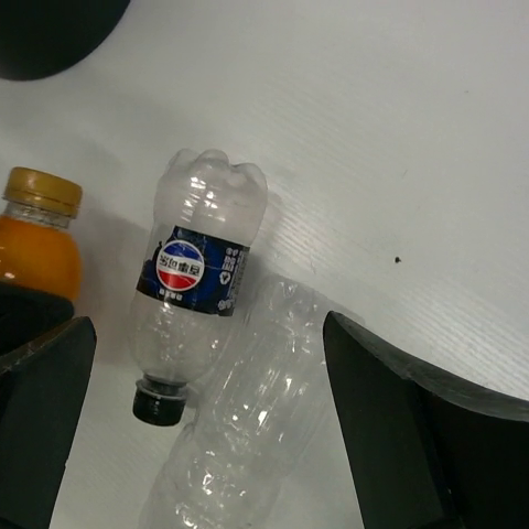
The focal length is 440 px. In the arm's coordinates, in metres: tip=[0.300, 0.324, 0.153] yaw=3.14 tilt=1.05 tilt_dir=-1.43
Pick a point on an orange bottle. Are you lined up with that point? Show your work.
Orange bottle: at (24, 247)
Where the gripper would land if lowered vertically: (253, 328)
Error right in the image ≈ -0.112 m
Error up in the image ≈ 0.043 m
Image right, in the arm's axes = (cos(yaw), sin(yaw)) = (cos(3.14), sin(3.14)) = (-1.000, 0.002)
Image up, in the arm's axes = (-sin(yaw), cos(yaw)) = (-0.002, -1.000)
Move = error right × image right + error up × image up = -0.112 × (-1.000, 0.002) + 0.043 × (-0.002, -1.000) = (0.112, -0.043) m
Target = tip + move = (0.300, 0.324) + (0.112, -0.043) = (0.412, 0.281) m
Distance to move = √(0.112² + (-0.043)²) = 0.120 m
Lined up (within 0.02 m)? 0.120 ≥ 0.02, so no
